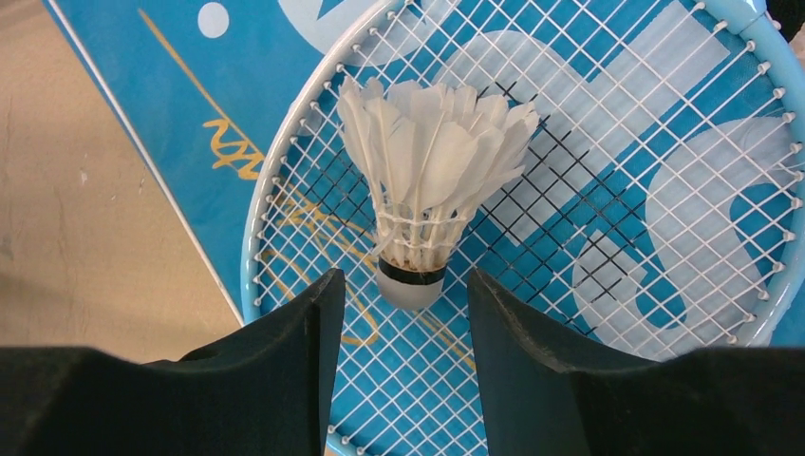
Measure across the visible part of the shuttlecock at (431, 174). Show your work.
True size ≈ 7.5 cm
Edges: (419, 308), (440, 84)
Size in the image = √((440 − 419)² + (308 − 84)²) = 225 px
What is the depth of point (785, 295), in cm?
14.0
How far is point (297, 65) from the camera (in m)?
0.182
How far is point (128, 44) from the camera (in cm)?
19.7
